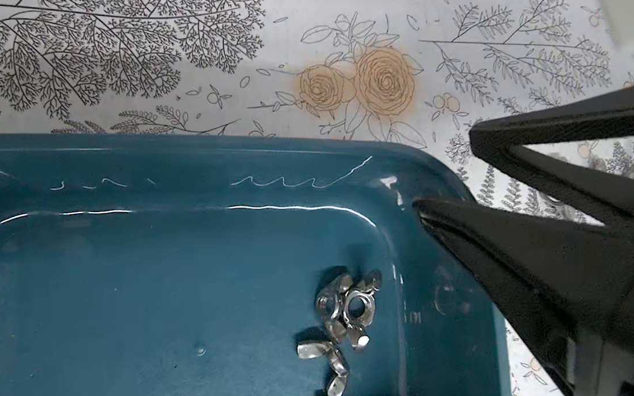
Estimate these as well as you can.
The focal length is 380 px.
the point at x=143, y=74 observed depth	7.6 inches
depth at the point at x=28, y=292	6.3 inches
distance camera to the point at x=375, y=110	9.2 inches
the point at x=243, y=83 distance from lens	8.2 inches
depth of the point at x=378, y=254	8.6 inches
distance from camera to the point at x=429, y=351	8.1 inches
